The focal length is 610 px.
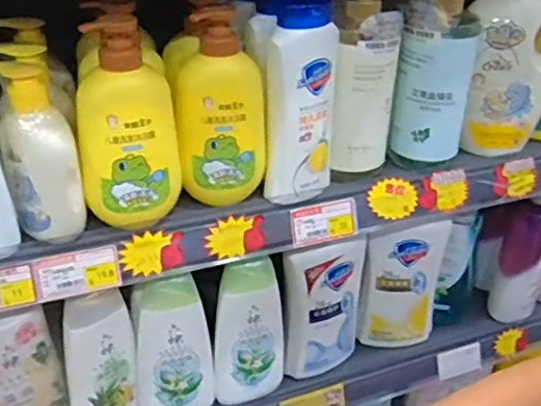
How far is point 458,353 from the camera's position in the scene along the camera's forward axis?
877 mm

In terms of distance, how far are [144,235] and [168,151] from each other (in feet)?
0.282

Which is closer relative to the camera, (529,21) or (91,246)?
(91,246)

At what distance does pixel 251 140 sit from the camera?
587mm

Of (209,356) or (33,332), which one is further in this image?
(209,356)

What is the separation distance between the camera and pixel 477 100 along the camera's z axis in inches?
27.27

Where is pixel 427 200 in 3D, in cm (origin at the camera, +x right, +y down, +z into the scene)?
(17.7, -0.3, 68.5)

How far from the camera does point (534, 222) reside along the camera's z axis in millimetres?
828

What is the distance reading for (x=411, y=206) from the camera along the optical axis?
2.218 feet

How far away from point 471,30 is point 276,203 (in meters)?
0.275

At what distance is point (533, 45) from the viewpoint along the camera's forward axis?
664mm

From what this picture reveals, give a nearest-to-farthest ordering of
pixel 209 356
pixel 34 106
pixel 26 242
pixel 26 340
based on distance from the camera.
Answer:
1. pixel 34 106
2. pixel 26 242
3. pixel 26 340
4. pixel 209 356

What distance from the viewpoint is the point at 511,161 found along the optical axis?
723 millimetres

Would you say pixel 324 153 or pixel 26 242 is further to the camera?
pixel 324 153

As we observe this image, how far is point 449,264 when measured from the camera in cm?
84.6

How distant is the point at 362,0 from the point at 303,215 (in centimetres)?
22.3

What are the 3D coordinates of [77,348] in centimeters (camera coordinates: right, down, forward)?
(-20.4, 15.3, 65.0)

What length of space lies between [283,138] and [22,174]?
241mm

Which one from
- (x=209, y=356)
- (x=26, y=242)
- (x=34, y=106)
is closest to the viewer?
(x=34, y=106)

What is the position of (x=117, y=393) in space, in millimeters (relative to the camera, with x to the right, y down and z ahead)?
(-175, 218, 710)

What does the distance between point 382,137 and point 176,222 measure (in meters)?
0.238

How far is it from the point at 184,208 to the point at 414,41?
0.293 m

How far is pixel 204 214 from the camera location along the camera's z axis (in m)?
0.605
